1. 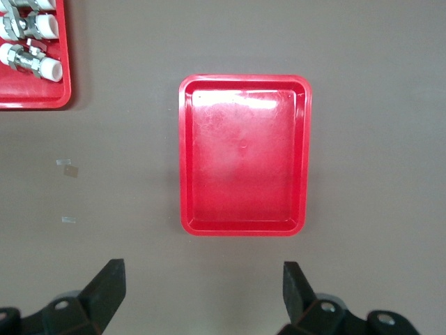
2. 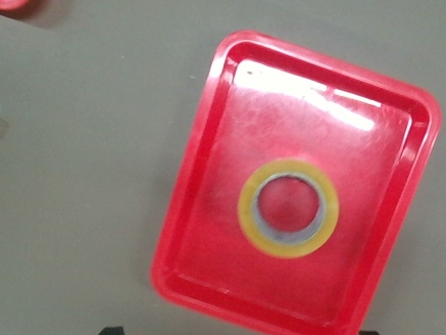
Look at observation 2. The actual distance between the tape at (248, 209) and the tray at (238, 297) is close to 12.0 cm.
